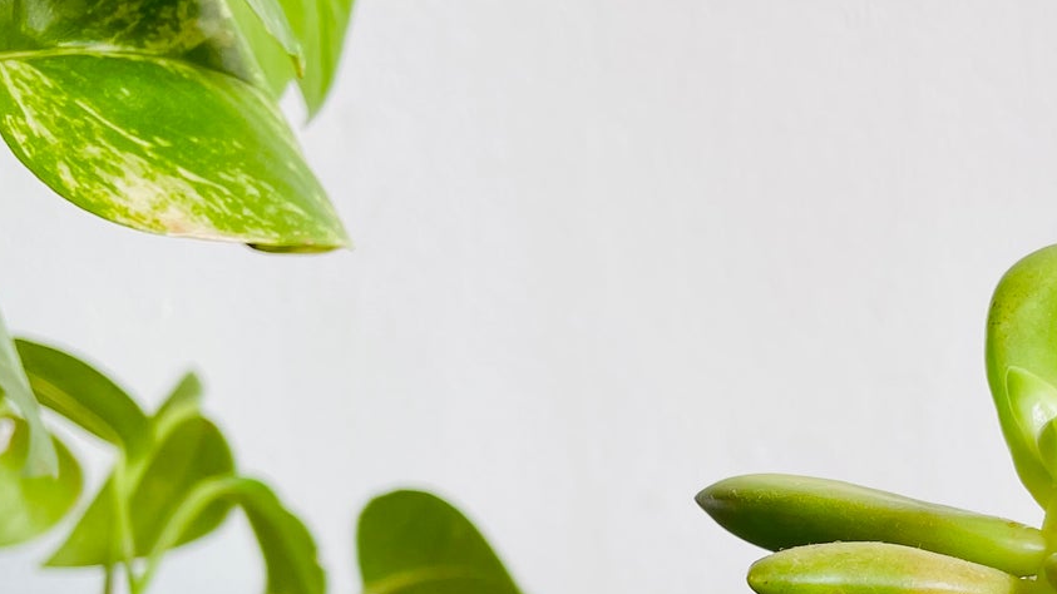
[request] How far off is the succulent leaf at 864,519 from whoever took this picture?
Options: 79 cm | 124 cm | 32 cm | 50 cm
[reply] 32 cm
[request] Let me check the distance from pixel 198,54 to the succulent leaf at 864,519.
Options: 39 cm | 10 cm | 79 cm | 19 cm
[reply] 10 cm
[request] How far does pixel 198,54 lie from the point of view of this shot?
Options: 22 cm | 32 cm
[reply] 32 cm
